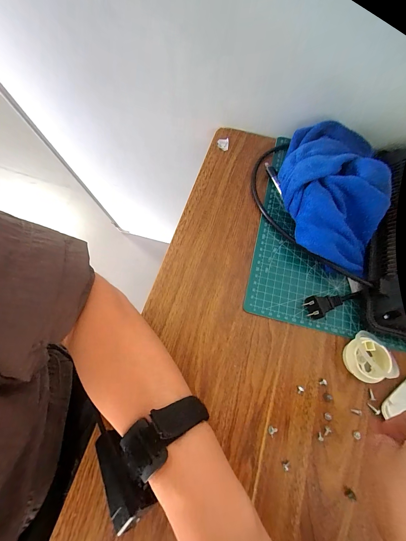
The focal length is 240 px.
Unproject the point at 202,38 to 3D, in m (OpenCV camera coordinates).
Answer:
(-0.001, -0.179, 0.182)

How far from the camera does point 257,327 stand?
29.1 centimetres

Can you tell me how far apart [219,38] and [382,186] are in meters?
0.236

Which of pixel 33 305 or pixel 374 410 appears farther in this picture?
pixel 374 410

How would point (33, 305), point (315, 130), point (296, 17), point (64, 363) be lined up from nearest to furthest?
point (33, 305), point (296, 17), point (315, 130), point (64, 363)

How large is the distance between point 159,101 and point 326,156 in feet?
0.803

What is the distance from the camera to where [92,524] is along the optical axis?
8.81 inches

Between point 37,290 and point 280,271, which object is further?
point 280,271

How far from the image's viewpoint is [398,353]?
28.3 centimetres

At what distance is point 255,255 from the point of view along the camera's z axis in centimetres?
32.1

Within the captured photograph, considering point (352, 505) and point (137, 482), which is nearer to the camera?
point (137, 482)

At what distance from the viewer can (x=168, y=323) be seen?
0.948ft

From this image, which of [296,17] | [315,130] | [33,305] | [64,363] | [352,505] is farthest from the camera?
[64,363]

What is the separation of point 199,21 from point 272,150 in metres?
0.255

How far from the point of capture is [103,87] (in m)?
0.369

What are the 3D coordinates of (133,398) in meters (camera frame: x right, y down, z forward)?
(-0.058, 0.107, 0.198)

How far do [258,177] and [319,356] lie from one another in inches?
10.45

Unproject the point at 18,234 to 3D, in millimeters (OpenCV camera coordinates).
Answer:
(-153, -29, 195)

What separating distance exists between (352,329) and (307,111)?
13.98 inches

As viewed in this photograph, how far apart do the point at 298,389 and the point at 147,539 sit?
0.205 meters

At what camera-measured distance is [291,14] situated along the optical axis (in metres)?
0.200

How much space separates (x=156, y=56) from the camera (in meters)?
0.228

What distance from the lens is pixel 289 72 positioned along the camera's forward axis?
30.1 centimetres
